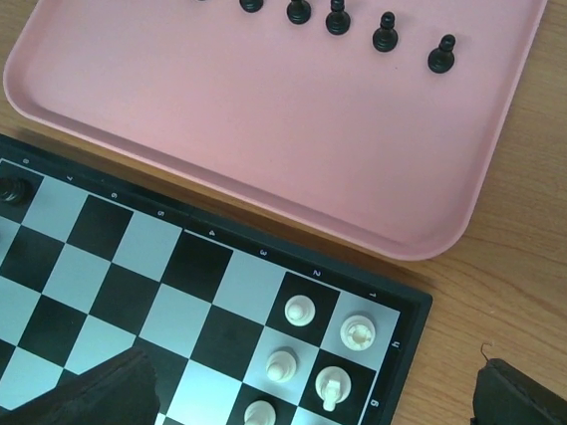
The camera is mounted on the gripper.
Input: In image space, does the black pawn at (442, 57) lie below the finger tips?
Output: nope
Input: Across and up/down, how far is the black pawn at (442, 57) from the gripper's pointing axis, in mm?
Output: 73 millimetres right / 69 millimetres up
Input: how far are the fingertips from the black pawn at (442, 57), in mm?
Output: approx. 210 millimetres
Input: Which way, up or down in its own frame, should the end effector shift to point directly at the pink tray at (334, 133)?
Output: up
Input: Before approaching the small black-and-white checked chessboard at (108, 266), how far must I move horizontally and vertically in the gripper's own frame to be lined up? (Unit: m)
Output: 0.120 metres left / 0.038 metres down
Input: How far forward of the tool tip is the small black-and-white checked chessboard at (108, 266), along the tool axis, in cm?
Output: approx. 11.9 centimetres
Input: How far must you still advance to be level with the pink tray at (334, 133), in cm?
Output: approx. 17.1 centimetres
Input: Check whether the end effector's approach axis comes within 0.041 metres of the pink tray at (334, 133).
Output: yep
